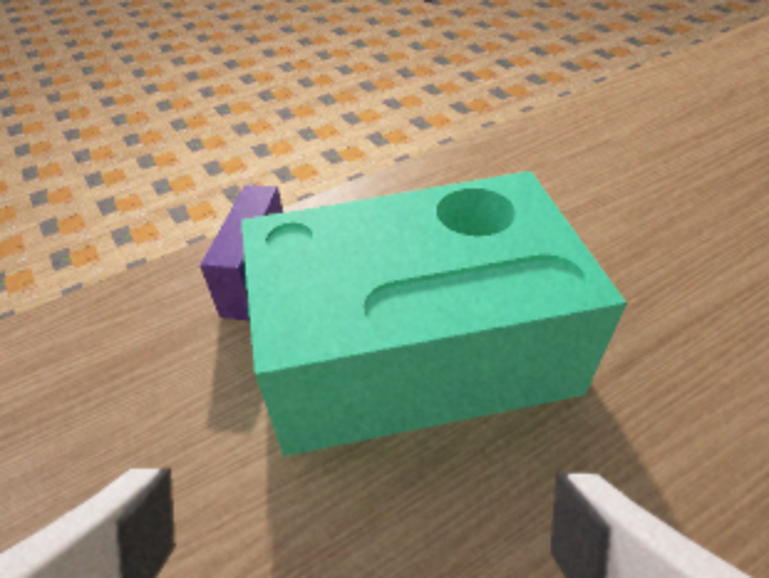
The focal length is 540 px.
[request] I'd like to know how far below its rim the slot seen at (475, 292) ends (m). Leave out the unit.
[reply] 0.004
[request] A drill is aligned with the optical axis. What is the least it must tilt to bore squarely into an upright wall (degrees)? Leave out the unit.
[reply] 45
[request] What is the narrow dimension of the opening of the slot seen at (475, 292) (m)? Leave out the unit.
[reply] 0.037
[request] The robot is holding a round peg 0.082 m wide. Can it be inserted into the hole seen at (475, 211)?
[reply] No
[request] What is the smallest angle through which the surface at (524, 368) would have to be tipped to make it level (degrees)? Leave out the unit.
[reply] 90
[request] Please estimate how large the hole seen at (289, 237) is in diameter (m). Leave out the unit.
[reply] 0.027
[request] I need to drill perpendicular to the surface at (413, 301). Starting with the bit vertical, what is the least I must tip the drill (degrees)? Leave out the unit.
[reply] 0
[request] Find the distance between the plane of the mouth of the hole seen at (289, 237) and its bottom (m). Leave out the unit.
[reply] 0.003
